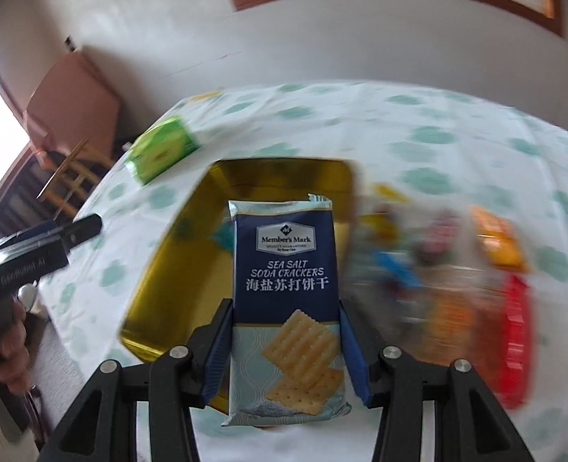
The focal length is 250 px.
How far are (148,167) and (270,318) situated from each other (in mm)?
407

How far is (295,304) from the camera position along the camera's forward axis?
11.1 centimetres

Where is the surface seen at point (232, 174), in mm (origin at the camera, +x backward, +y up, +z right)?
(-303, 71, -65)

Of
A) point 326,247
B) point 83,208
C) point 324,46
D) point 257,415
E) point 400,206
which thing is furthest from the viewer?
point 324,46

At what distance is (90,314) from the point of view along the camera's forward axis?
0.28 m

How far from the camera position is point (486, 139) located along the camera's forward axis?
265mm

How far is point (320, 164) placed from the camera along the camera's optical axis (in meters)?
0.24

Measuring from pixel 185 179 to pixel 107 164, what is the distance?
1032 mm

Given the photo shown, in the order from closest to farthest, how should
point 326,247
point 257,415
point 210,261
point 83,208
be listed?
point 257,415 < point 326,247 < point 210,261 < point 83,208

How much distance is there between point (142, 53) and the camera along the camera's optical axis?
4.003 feet

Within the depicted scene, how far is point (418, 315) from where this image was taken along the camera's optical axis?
15.6cm

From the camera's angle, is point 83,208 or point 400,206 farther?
point 83,208

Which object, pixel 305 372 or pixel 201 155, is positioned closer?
pixel 305 372

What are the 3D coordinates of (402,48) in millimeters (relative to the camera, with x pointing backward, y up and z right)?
(-759, 786, 505)

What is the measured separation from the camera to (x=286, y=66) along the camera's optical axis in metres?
1.07

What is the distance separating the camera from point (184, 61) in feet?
4.01

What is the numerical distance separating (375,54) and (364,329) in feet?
3.86

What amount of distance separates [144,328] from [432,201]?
33.1 cm

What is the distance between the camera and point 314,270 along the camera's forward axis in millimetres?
119

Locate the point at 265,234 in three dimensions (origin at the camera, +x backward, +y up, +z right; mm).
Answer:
(-128, -2, -9)

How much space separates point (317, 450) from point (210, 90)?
1.70 metres

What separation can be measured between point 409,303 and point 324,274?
94mm

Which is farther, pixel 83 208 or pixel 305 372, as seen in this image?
pixel 83 208
